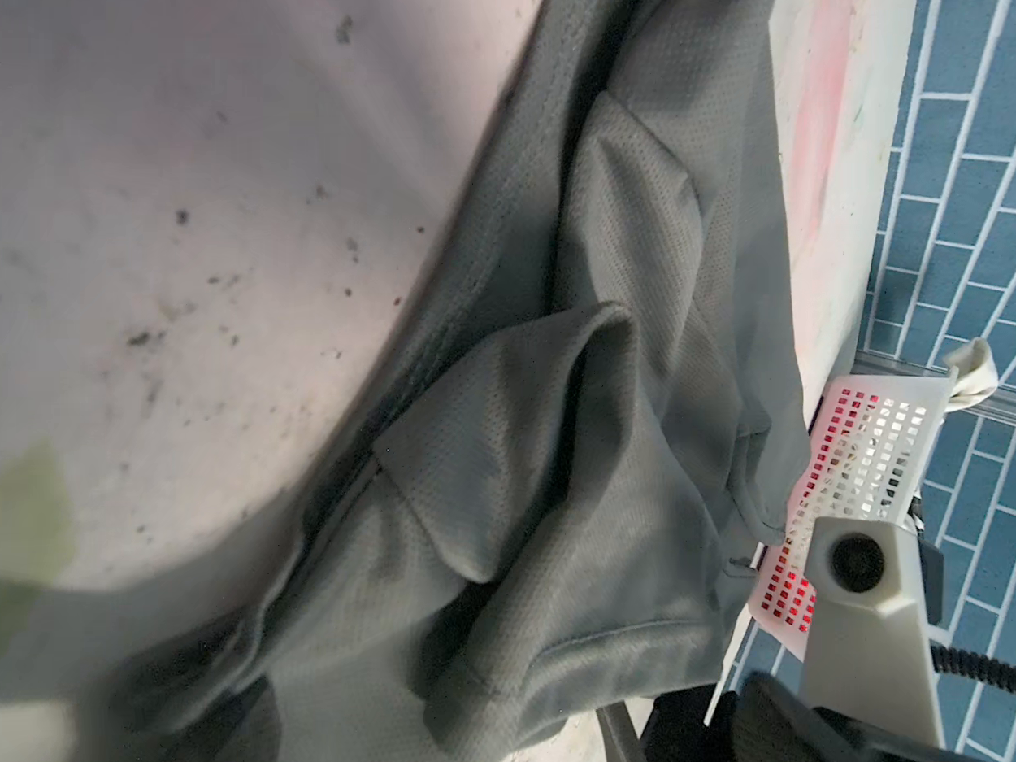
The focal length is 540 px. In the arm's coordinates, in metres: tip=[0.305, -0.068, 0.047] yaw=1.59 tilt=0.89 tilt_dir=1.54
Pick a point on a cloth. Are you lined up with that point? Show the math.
Cloth: pixel (547, 495)
Where the gripper would land, going straight down: (400, 620)
Error right in the image ≈ 0.036 m
Error up in the image ≈ 0.009 m
Image right, in the arm's axes = (cos(yaw), sin(yaw)) = (cos(1.59), sin(1.59)) = (-0.019, 1.000)
Image up, in the arm's axes = (-sin(yaw), cos(yaw)) = (-1.000, -0.019)
Move = error right × image right + error up × image up = 0.036 × (-0.019, 1.000) + 0.009 × (-1.000, -0.019) = (-0.010, 0.036) m
New position = tip + move = (0.305, -0.068) + (-0.010, 0.036) = (0.295, -0.032) m
Distance to move = √((-0.010)² + 0.036²) = 0.037 m
Lined up (within 0.02 m)? 0.037 ≥ 0.02, so no
